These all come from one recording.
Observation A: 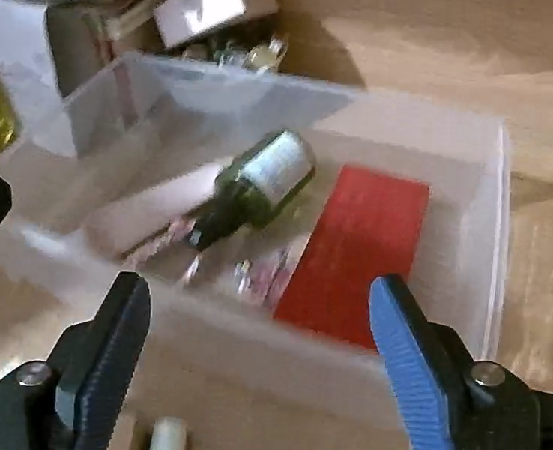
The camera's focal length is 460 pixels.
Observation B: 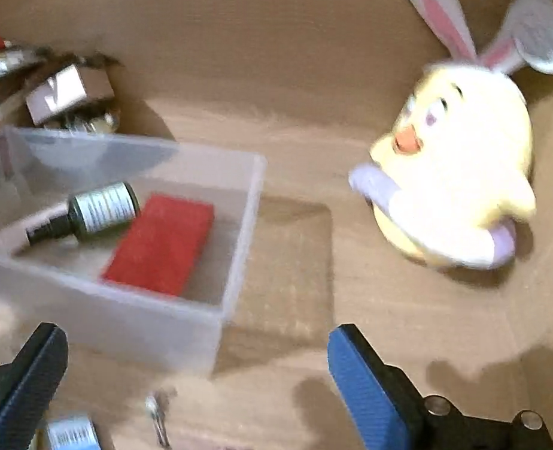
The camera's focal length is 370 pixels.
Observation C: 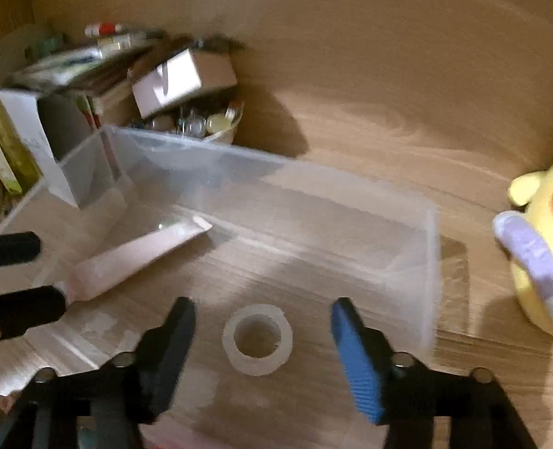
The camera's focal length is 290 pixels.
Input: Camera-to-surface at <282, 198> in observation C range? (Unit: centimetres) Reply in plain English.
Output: Somewhere near 19.4 cm.
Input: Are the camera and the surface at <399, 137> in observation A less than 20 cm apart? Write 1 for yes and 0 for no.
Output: 0
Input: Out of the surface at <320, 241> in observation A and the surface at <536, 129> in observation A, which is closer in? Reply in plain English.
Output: The closer one is the surface at <320, 241> in observation A.
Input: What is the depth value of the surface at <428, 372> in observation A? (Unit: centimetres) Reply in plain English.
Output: Its depth is about 8.2 cm.
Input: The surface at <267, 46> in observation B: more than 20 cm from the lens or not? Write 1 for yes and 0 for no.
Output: 1
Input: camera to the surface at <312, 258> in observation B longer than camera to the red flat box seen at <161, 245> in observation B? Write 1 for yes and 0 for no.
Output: 1
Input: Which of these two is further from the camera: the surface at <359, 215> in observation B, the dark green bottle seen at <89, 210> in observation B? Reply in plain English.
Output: It would be the surface at <359, 215> in observation B.
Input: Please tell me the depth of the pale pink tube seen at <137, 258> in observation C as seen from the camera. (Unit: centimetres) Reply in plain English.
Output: About 19.4 cm.
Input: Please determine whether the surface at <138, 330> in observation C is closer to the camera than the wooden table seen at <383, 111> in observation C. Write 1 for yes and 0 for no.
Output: 1
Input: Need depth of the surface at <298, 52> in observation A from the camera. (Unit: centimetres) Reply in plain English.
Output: Its depth is about 37.9 cm.
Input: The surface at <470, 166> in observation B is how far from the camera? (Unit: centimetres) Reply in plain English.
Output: Roughly 24.7 cm from the viewpoint.
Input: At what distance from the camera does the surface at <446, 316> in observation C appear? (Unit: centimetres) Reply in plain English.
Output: Depth: 18.2 cm.
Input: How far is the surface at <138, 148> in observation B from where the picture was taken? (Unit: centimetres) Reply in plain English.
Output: I'd say 29.0 cm.
